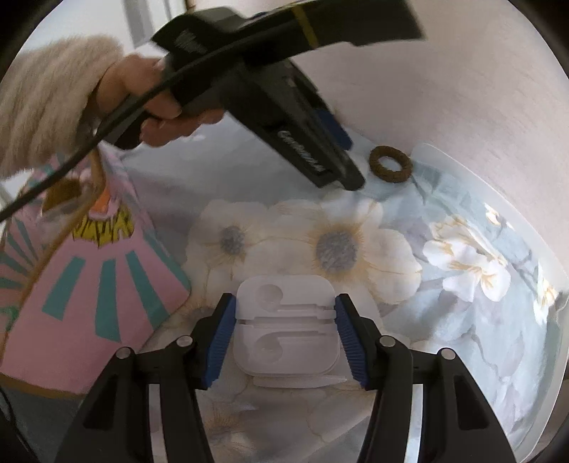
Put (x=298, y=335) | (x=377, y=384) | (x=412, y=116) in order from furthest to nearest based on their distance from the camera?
(x=412, y=116), (x=298, y=335), (x=377, y=384)

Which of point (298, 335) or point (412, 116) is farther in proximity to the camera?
point (412, 116)

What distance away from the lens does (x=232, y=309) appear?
0.356 feet

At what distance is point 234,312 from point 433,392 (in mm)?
103

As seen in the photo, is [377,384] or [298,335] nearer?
[377,384]

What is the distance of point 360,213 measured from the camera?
0.161 metres

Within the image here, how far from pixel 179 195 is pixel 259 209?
0.279 feet

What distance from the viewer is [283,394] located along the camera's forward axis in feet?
0.336

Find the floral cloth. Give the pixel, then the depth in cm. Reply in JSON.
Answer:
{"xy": [462, 256], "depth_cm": 13.0}

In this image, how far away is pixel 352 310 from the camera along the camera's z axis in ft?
0.313

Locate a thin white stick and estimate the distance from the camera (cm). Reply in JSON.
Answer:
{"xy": [298, 381], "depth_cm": 10.4}

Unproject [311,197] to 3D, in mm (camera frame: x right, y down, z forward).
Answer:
(24, -31, 173)

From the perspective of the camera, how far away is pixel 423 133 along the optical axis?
0.536 feet

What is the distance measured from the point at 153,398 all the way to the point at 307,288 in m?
0.121

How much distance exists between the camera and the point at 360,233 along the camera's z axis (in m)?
0.152

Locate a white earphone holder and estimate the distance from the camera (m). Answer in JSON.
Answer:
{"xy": [286, 326], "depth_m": 0.112}

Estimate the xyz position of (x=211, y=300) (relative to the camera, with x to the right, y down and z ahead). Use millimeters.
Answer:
(-45, 41, 132)

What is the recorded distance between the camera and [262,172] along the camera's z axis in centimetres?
19.5

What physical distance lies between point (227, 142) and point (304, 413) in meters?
0.260

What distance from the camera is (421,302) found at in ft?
0.388
